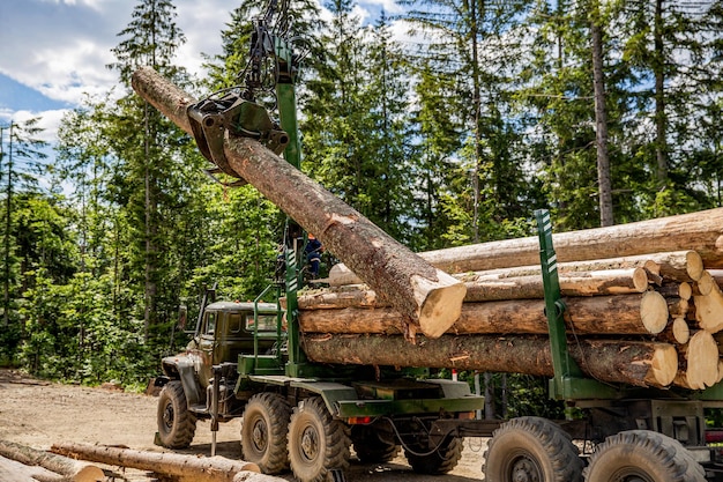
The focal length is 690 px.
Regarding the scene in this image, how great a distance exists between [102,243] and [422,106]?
16646 mm

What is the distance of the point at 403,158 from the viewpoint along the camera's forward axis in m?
26.9

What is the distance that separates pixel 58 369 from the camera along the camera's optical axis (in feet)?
93.6

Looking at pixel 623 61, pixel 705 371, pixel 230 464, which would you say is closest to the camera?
pixel 705 371

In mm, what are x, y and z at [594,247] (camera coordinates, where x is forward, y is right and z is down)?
(6625, 2244, 67)

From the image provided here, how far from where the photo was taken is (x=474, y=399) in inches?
353

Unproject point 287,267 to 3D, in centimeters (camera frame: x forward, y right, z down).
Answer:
(959, -104, 37)

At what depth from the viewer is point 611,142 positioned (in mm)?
20219

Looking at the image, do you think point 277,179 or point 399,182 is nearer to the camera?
point 277,179

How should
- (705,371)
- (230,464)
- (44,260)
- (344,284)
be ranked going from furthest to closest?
(44,260) → (344,284) → (230,464) → (705,371)

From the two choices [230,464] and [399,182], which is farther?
[399,182]

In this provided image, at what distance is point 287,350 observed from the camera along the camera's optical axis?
10445 millimetres

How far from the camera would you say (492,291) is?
6.82 m

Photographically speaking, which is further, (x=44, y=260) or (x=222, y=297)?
(x=44, y=260)

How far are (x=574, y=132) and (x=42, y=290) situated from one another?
23.8m

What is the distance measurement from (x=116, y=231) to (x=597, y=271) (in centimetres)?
2804

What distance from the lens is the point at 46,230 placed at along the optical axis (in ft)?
118

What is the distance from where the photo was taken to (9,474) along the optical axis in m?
7.23

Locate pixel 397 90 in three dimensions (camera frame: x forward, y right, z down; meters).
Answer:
(28.77, 1.52, -6.29)

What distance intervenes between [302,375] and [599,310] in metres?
4.77

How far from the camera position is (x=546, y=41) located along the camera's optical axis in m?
22.8

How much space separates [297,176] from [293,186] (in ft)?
0.80

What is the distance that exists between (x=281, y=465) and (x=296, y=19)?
1989 cm
